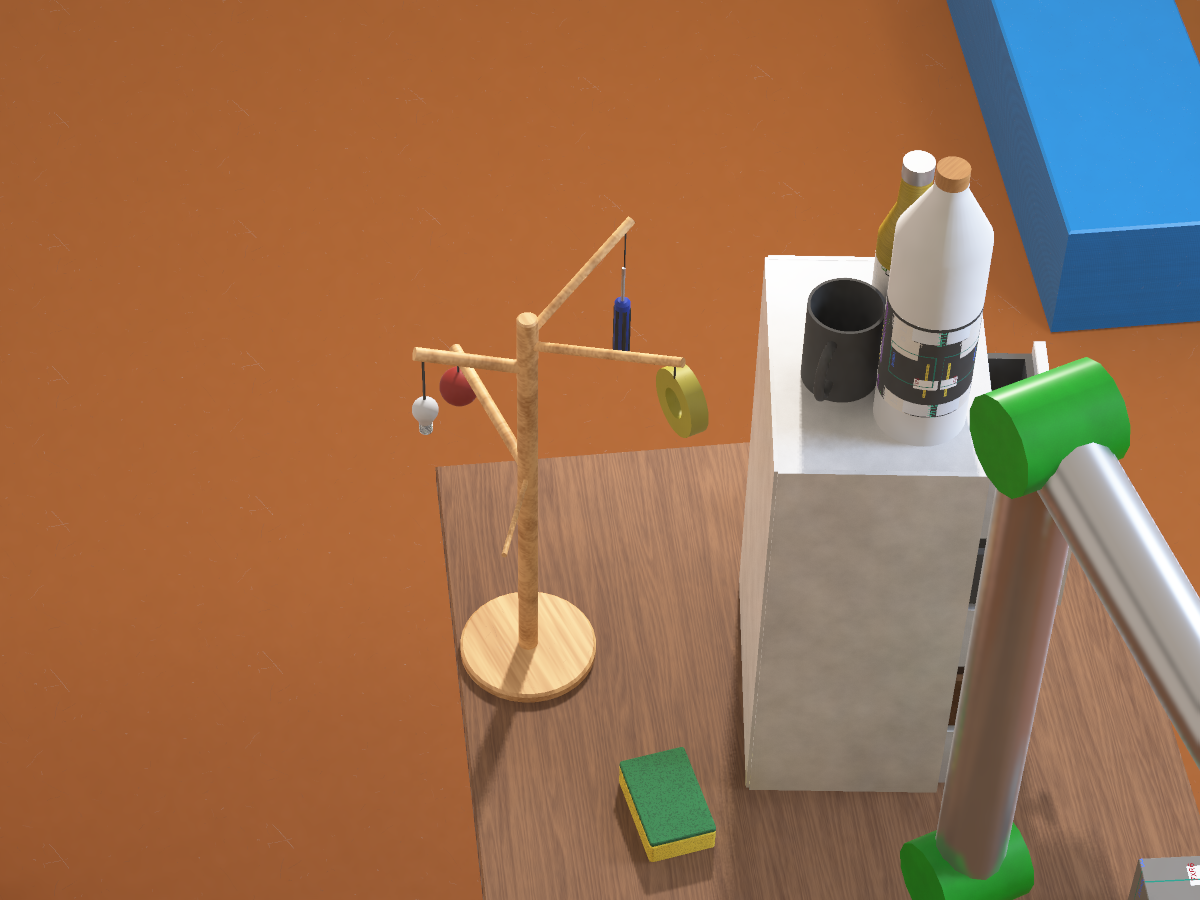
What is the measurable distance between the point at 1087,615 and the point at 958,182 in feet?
2.823

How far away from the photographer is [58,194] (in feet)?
15.812

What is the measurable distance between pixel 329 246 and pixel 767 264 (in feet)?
6.344

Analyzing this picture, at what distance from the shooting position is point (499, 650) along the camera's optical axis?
3199mm

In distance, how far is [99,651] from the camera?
4180 millimetres

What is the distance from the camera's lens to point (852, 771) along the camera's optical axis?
120.89 inches

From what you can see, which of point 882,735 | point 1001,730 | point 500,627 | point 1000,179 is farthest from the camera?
point 1000,179

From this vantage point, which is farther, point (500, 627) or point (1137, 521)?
point (500, 627)

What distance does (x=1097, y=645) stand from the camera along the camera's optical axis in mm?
3235

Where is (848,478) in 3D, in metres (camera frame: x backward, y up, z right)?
(-2.732, -0.026, 0.231)

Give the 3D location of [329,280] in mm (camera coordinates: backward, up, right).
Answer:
(-4694, 271, -432)

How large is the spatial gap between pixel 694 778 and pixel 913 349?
0.617m

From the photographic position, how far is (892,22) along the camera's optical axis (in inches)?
202.81

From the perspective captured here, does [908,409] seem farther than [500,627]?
No

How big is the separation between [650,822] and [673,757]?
0.284 feet

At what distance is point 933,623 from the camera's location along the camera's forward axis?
2.889m

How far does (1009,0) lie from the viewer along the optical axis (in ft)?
15.912
